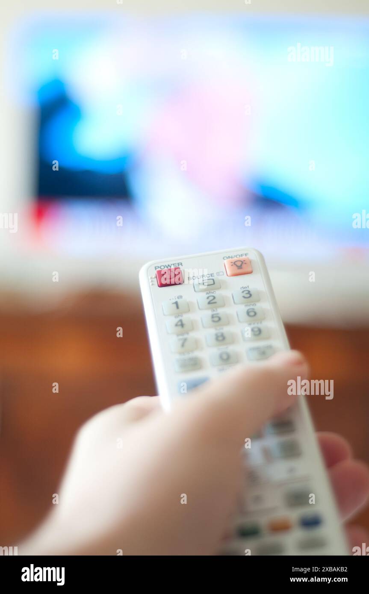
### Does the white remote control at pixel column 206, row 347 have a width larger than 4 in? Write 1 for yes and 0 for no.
0

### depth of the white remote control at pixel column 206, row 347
334 mm

